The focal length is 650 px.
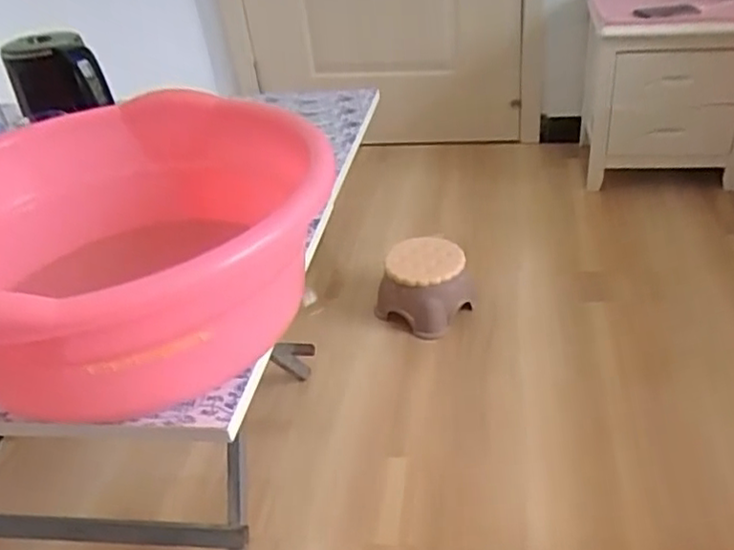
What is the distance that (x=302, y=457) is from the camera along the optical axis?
5.223 feet

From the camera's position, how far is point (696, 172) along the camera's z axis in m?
1.865

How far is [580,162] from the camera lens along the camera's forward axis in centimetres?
220.6

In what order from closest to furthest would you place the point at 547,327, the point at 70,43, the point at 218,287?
the point at 218,287
the point at 70,43
the point at 547,327

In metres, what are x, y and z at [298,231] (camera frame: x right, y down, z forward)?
(-0.053, -0.034, 0.524)

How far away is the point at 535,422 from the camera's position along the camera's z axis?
57.53 inches

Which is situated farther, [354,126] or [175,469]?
[175,469]

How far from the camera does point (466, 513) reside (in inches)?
59.47

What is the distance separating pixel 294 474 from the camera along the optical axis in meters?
1.588

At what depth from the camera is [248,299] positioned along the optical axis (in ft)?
1.701

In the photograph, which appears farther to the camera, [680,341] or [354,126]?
[680,341]

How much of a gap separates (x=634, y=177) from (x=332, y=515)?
1271mm

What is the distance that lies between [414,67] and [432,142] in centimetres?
26.5

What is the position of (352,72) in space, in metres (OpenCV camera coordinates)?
(-0.047, -0.700, 2.279)

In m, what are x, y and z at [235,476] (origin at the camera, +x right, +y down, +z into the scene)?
(-0.203, 0.315, 1.029)

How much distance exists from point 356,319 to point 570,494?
641 mm

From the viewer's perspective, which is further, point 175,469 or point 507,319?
point 175,469

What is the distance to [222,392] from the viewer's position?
1.885ft

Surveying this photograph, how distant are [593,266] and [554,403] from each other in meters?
0.421

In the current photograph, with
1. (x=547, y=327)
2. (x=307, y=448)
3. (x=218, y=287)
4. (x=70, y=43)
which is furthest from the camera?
(x=307, y=448)

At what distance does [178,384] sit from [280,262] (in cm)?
13.0

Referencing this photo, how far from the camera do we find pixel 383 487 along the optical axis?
5.046 ft

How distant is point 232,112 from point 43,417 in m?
0.358
